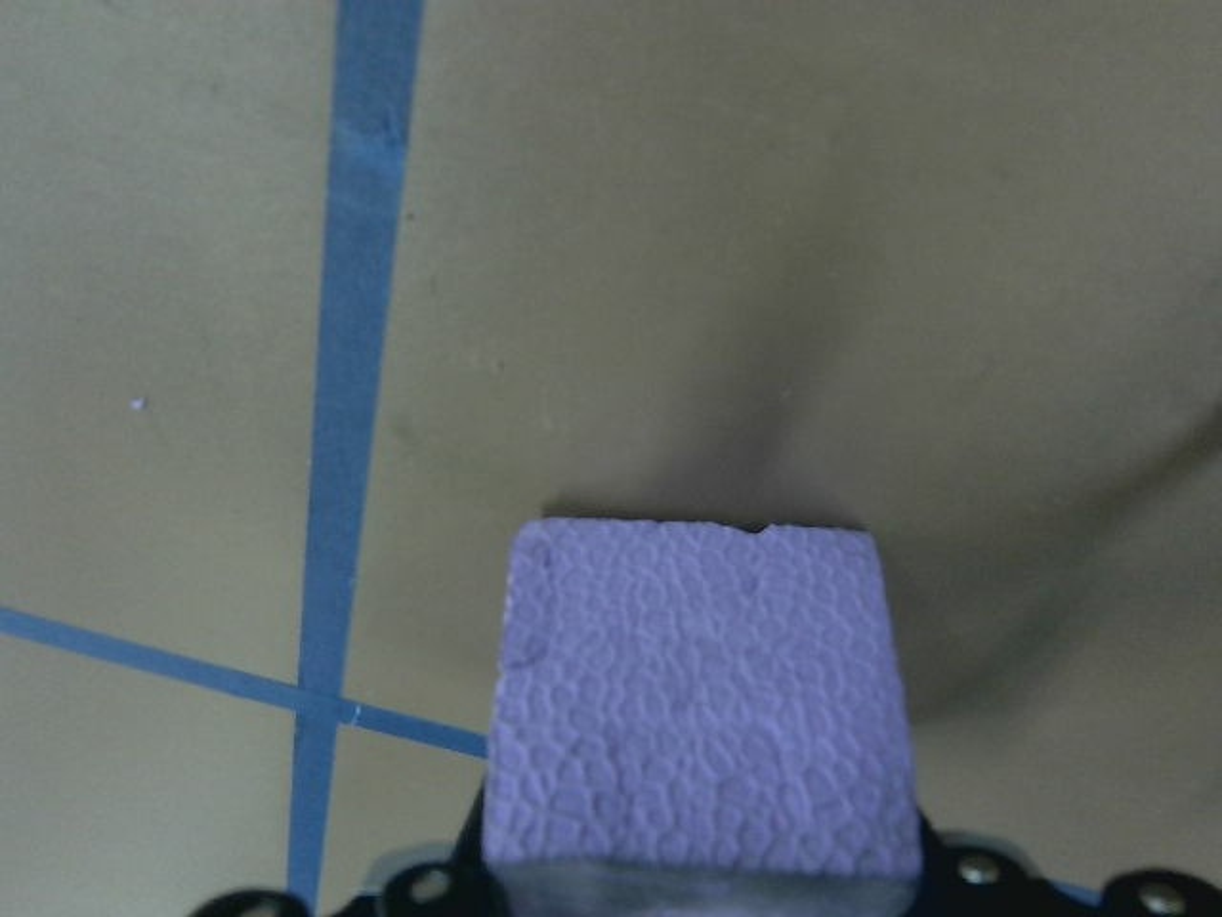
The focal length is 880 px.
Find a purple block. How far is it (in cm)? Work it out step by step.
Location: (701, 696)
Edges: (497, 691), (901, 705)
Apparent size = √((901 - 497)² + (705 - 691)²) = 404 px
True size ≈ 5.9 cm
Depth = focal length × true size / apparent size = 880 × 5.9 / 404 = 12.9 cm
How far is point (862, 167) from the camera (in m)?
0.125
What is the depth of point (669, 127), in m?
0.125
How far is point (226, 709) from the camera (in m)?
0.233
